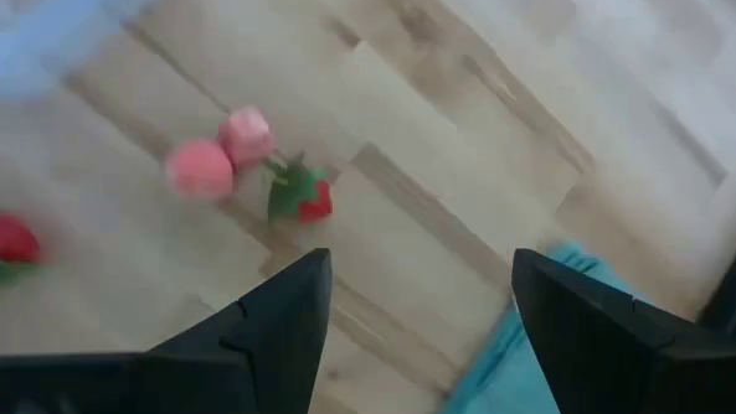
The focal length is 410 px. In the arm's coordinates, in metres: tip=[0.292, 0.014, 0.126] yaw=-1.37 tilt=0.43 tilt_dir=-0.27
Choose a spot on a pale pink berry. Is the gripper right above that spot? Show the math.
Pale pink berry: at (243, 135)
Where the gripper would land: (366, 233)
Gap right in the image ≈ -0.068 m
Gap up in the image ≈ 0.053 m
Image right, in the arm's axes = (cos(yaw), sin(yaw)) = (cos(-1.37), sin(-1.37)) = (0.199, -0.980)
Image up, in the arm's axes = (-sin(yaw), cos(yaw)) = (0.980, 0.199)
Move = gap right * image right + gap up * image up = -0.068 * (0.199, -0.980) + 0.053 * (0.980, 0.199) = (0.038, 0.077) m
Target = tip + move = (0.292, 0.014) + (0.038, 0.077) = (0.330, 0.091) m
Length of the move = sqrt(0.038^2 + 0.077^2) = 0.086 m
Lined up (within 0.02 m)? 0.086 >= 0.02, so no
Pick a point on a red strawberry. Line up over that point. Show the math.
Red strawberry: at (22, 254)
Where the gripper would land: (366, 233)
Gap right in the image ≈ -0.167 m
Gap up in the image ≈ -0.008 m
Image right, in the arm's axes = (cos(yaw), sin(yaw)) = (cos(-1.37), sin(-1.37)) = (0.199, -0.980)
Image up, in the arm's axes = (-sin(yaw), cos(yaw)) = (0.980, 0.199)
Move = gap right * image right + gap up * image up = -0.167 * (0.199, -0.980) + (-0.008) * (0.980, 0.199) = (-0.041, 0.162) m
Target = tip + move = (0.292, 0.014) + (-0.041, 0.162) = (0.251, 0.176) m
Length of the move = sqrt((-0.041)^2 + 0.162^2) = 0.167 m
Lined up before the move (within 0.02 m)? 0.167 >= 0.02, so no
